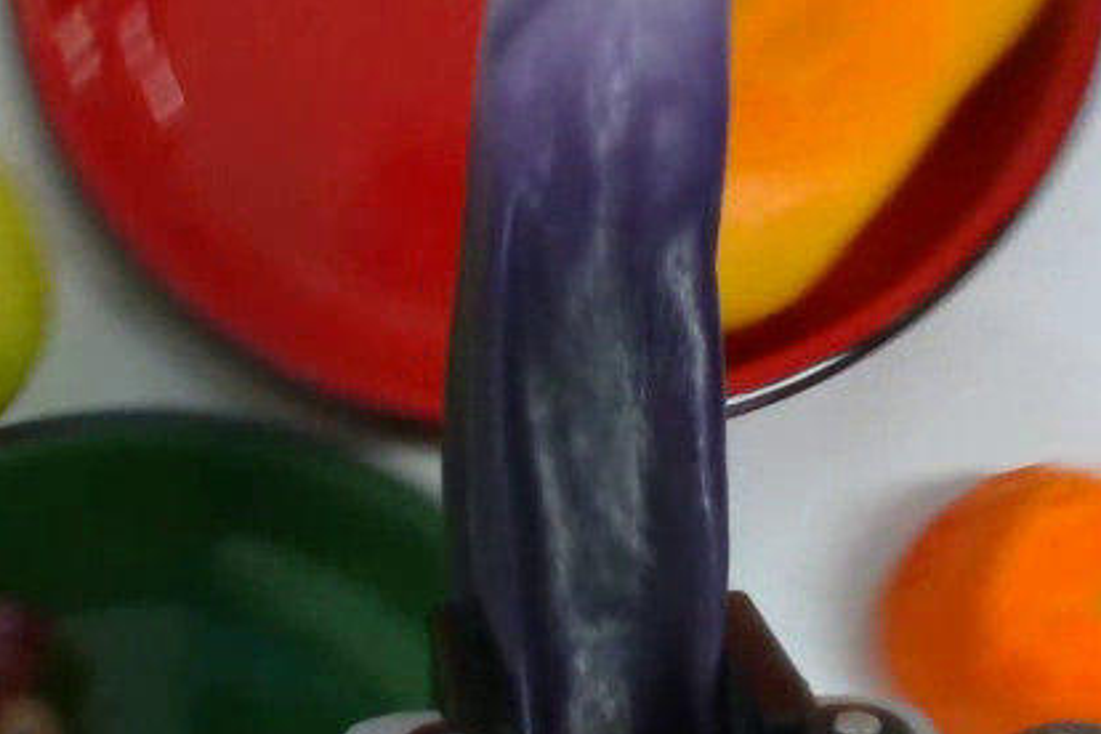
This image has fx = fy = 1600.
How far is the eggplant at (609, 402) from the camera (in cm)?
17.5
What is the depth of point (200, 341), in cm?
36.5
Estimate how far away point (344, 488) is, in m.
0.338
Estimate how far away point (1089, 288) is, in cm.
36.2
